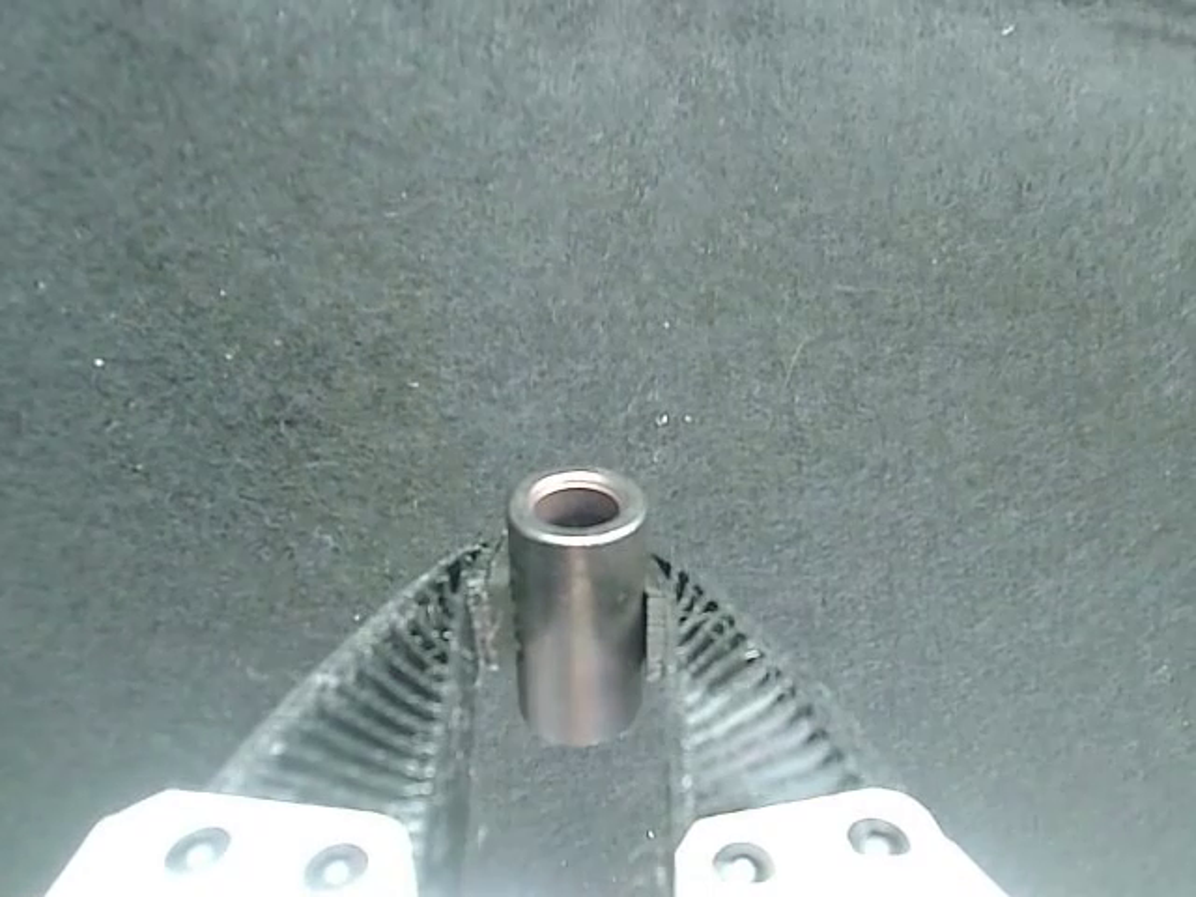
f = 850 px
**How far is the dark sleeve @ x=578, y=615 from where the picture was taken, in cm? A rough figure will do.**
Roughly 11 centimeters

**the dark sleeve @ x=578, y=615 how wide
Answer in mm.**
Roughly 18 millimeters

